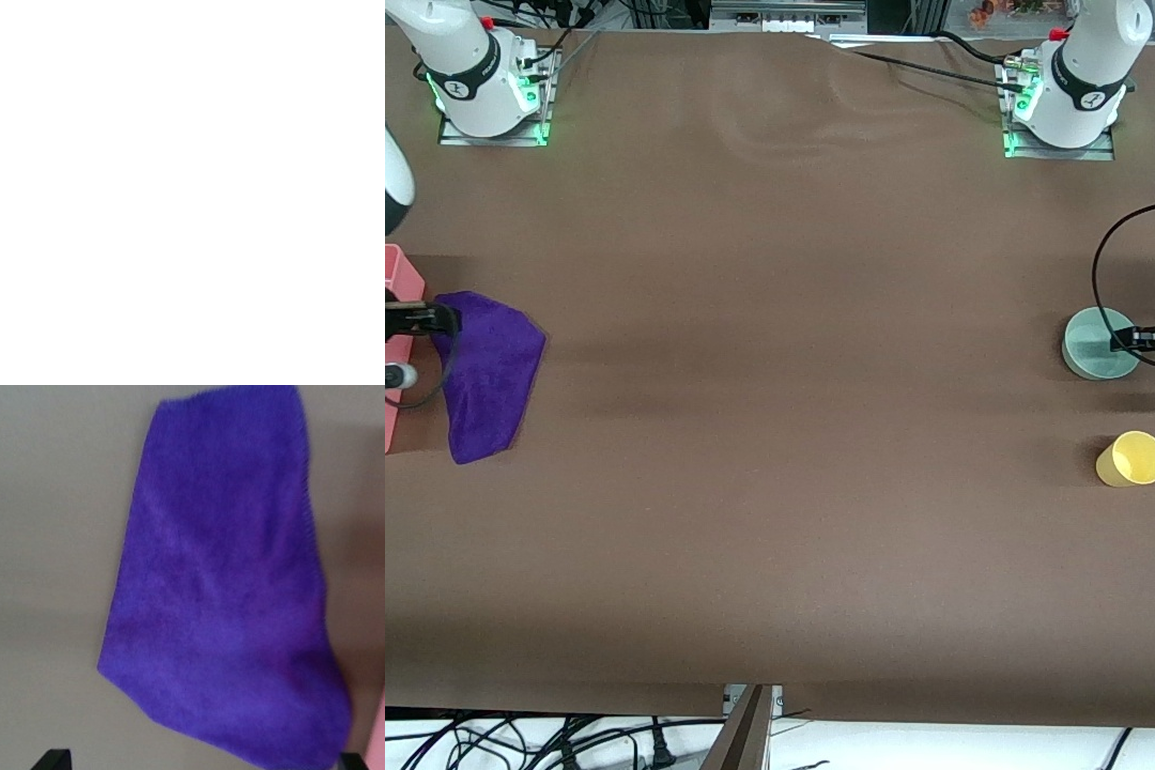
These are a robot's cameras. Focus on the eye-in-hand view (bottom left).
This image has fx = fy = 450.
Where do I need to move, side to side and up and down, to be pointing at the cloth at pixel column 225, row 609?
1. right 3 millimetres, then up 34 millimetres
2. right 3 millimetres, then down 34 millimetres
1
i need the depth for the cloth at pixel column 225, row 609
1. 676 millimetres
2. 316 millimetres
2
